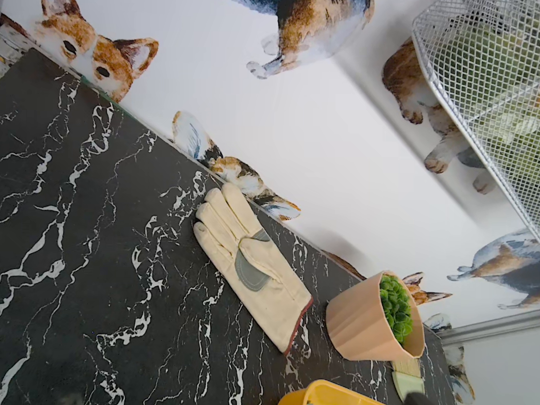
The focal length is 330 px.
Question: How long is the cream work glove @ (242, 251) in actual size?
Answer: 9.6 in.

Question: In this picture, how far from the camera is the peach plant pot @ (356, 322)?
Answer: 20.9 in.

